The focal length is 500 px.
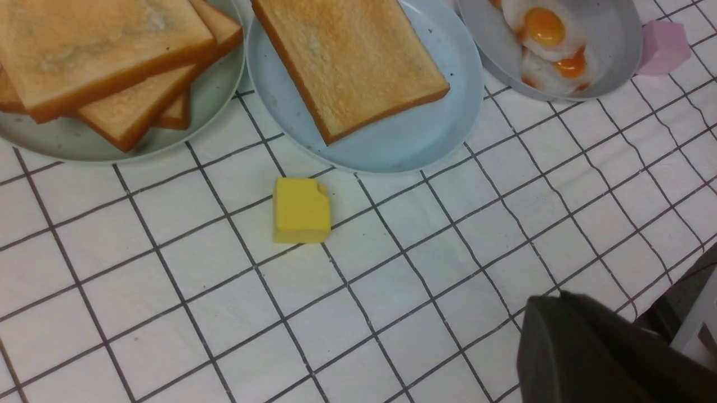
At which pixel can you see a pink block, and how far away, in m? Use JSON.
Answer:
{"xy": [664, 48], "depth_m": 0.452}

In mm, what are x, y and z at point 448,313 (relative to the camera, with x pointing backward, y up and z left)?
(-358, -75, -62)

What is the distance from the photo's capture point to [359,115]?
0.36 metres

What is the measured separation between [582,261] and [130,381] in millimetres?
330

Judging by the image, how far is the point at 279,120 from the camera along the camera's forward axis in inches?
14.52

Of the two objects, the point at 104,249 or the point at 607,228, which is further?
the point at 607,228

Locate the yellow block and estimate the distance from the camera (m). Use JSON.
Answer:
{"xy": [300, 209], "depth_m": 0.320}

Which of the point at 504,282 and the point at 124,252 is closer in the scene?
the point at 124,252

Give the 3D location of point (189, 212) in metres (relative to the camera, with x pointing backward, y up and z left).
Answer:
(-0.336, -0.003, 0.114)

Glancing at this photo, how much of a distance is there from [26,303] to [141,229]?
7.5cm

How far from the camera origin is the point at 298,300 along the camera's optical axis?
13.19 inches

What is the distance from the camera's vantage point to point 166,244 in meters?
0.33

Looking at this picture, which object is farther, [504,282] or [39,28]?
[504,282]

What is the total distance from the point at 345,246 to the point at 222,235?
3.28 inches

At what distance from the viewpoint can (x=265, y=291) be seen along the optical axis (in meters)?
0.33

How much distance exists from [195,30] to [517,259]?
0.909 feet

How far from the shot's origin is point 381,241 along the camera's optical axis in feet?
1.19

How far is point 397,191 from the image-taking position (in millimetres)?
379

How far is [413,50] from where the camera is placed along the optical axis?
40.0 centimetres
